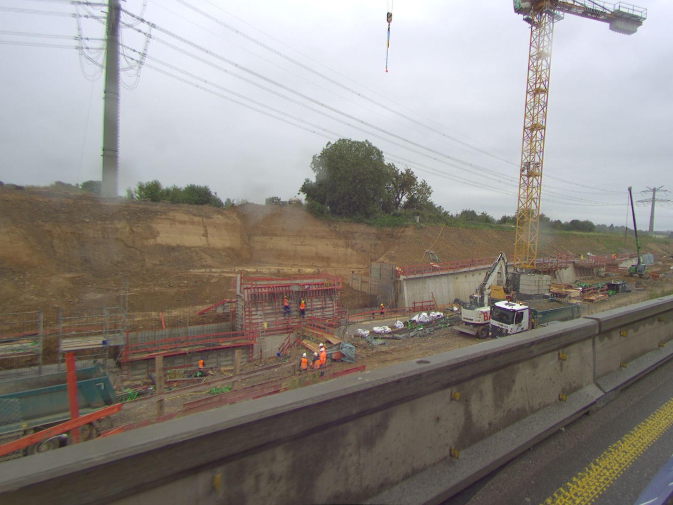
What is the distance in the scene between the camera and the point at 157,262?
52.9 metres

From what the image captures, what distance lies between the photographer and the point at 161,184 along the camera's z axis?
72.6m

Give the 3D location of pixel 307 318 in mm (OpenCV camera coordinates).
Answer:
(-2532, 5672, 37286)

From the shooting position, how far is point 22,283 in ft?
134

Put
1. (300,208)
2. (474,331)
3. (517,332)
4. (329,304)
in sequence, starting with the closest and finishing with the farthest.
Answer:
(517,332) → (474,331) → (329,304) → (300,208)

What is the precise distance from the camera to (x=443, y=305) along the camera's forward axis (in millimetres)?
51881

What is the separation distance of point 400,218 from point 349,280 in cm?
1546

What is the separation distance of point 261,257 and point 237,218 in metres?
7.32

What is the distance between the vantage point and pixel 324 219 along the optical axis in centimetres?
7050

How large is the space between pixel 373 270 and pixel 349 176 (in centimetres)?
2458

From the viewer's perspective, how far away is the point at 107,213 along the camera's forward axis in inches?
2195

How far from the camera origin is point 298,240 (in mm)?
66734

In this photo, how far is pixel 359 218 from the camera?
71.0m

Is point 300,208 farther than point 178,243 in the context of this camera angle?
Yes

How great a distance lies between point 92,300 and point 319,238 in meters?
33.6

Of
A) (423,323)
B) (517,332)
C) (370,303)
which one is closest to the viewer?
(517,332)

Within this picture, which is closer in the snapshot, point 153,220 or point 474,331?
point 474,331

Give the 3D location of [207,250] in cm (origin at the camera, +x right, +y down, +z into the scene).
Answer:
(-1762, -26, 5791)

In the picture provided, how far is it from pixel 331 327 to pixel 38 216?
36665 mm

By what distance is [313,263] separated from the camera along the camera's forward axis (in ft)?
209

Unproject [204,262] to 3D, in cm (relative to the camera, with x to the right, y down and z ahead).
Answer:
(-1739, 132, 5595)

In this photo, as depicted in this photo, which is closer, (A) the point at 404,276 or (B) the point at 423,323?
(B) the point at 423,323

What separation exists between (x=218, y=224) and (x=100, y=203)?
15.3m
